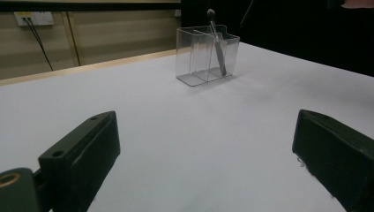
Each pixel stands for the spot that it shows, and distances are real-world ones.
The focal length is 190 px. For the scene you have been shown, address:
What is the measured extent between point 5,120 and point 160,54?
42.1 cm

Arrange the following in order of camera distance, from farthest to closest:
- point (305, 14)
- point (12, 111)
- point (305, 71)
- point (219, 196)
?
point (305, 14), point (305, 71), point (12, 111), point (219, 196)

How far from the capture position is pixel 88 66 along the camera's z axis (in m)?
0.493

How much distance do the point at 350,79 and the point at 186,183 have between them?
1.654ft

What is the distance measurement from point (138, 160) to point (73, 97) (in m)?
0.186

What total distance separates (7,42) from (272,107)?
4.677 feet

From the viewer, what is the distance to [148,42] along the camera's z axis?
67.42 inches

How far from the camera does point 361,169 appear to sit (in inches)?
2.38

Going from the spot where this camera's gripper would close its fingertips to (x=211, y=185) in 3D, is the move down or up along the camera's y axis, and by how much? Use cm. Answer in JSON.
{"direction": "down", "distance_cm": 7.2}

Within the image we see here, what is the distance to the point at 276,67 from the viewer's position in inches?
19.87

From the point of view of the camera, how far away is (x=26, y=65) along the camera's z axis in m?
1.173

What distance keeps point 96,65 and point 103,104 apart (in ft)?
0.793

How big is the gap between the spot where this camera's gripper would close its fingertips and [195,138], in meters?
0.143

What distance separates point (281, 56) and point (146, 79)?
44.6 cm

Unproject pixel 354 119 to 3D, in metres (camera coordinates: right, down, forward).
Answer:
(0.275, 0.022, 0.313)

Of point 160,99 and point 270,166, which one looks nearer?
point 270,166

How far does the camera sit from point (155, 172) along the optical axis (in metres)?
0.203

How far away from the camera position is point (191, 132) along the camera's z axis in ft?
0.858

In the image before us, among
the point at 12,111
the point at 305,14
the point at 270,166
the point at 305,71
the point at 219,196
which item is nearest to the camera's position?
the point at 219,196

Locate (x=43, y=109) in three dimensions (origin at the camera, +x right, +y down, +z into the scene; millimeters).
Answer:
(-216, 4, 285)

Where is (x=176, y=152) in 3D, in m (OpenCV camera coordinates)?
(-0.014, 0.055, 0.229)

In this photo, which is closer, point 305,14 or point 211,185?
point 211,185

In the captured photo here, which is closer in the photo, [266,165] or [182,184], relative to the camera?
[182,184]

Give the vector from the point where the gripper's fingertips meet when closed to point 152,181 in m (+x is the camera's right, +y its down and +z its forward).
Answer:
(-0.045, 0.068, 0.079)

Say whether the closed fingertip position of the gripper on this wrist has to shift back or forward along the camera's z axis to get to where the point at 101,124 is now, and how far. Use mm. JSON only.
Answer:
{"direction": "back", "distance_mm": 38}

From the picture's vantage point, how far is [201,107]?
1.044ft

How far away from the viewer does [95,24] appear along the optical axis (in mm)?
1361
